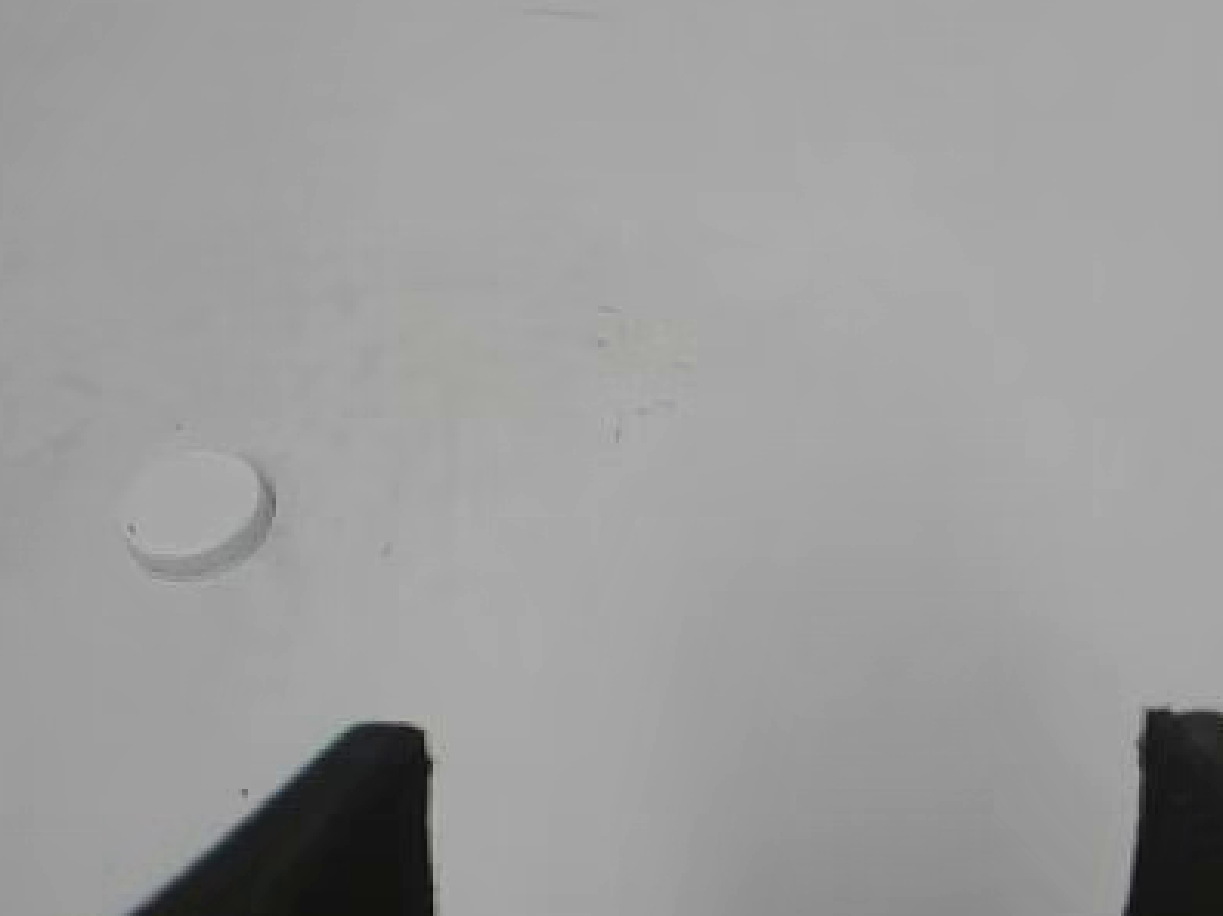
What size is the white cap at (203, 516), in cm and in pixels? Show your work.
True size ~ 4.1 cm
Endpoints: (122, 516), (270, 516)
Size in pixels = 270 - 122 = 148 px
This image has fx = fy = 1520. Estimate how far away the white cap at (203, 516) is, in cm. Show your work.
Distance from the camera = focal length * true size / size in pixels = 1520 * 4.1 / 148 = 42.1 cm
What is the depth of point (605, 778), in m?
0.386
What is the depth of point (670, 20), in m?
0.581
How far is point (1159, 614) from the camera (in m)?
0.418
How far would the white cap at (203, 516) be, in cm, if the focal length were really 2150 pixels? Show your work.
Distance from the camera = focal length * true size / size in pixels = 2150 * 4.1 / 148 = 59.6 cm
